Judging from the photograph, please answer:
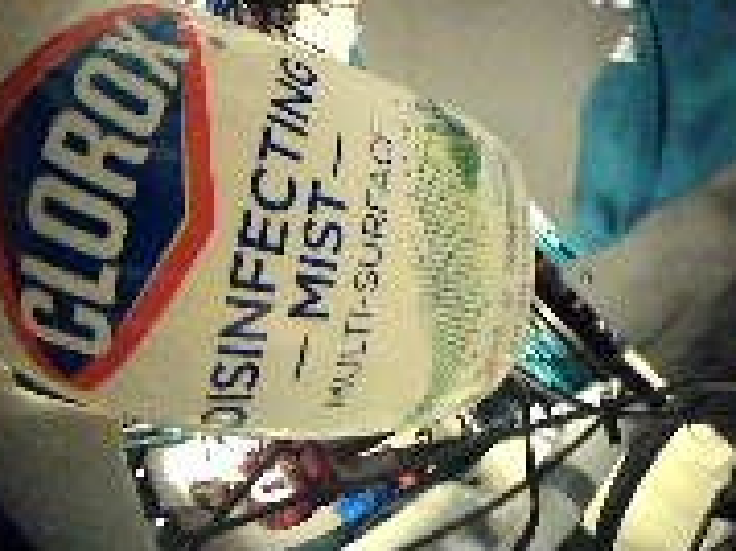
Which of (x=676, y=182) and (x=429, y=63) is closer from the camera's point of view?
(x=676, y=182)

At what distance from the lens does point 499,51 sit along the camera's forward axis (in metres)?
0.269

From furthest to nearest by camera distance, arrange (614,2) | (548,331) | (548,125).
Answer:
1. (548,331)
2. (548,125)
3. (614,2)

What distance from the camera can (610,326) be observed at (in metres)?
0.282

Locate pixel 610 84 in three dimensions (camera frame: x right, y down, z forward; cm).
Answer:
(20.7, -14.9, 17.6)

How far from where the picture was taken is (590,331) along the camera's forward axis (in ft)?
1.285

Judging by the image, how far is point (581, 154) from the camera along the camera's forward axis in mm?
230

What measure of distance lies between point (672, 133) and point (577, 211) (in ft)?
0.385

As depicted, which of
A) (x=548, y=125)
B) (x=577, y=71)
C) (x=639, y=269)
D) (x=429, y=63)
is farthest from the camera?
(x=429, y=63)

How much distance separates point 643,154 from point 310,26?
3.416 meters

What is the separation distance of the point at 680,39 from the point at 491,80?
0.725ft

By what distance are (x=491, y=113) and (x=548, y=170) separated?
0.105m

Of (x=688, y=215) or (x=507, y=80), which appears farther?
(x=507, y=80)

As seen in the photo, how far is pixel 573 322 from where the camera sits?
0.408 m

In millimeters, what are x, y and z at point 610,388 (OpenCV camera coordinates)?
(308, 185, 355)

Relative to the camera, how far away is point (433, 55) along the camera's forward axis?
1.183 feet

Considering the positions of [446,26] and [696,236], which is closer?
[696,236]

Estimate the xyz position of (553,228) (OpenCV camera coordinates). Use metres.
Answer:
(0.203, -0.041, 0.307)

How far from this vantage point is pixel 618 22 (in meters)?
0.145

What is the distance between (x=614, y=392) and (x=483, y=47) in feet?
1.629

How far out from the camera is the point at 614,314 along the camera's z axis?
273mm

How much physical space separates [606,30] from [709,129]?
0.434ft

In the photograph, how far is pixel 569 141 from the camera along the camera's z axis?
0.802 feet
